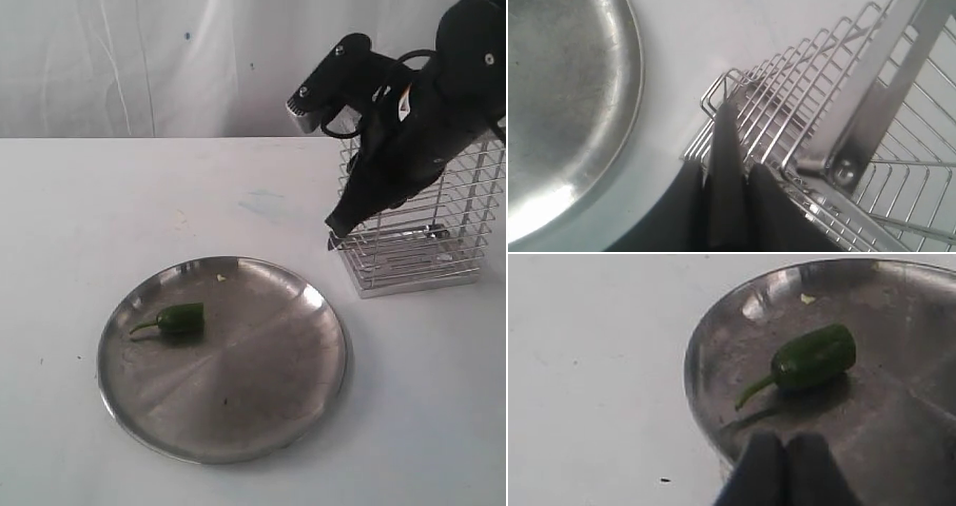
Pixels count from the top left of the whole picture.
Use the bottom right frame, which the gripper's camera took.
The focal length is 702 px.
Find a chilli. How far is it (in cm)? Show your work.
Location: (815, 357)
Opposite edges: (785, 344), (800, 390)
Size in the image = sqrt((800 - 785)^2 + (390 - 344)^2) = 48 px
Physical size ≈ 2.7 cm
Distance from the camera = focal length * physical size / size in the image = 702 * 2.7 / 48 = 39.5 cm
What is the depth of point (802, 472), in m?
0.099
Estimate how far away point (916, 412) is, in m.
0.389
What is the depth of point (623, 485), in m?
0.330
